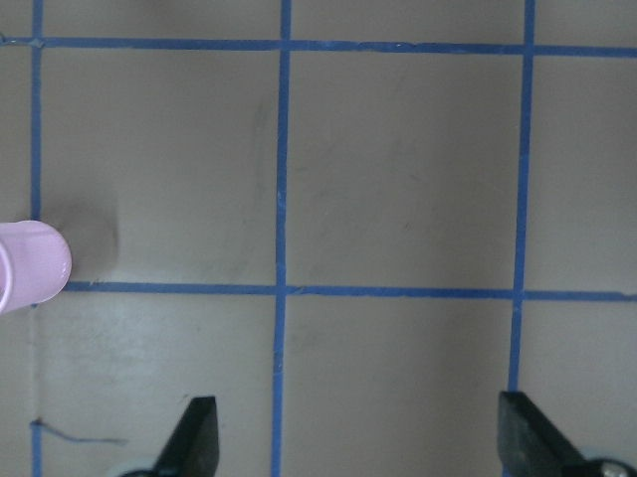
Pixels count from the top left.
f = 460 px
Q: How far is point 589,189 from me, looking through this camera? Roughly is fine. Tell me briefly.
A: The depth is 458 mm.
Q: Find the cup. Give the pixel, then the depth in mm. If it isn't there, say 'N/A'.
A: 29,263, 393 mm
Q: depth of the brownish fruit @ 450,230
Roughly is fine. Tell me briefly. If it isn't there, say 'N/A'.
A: N/A
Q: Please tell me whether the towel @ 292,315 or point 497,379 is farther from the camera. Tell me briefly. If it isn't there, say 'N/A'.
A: N/A
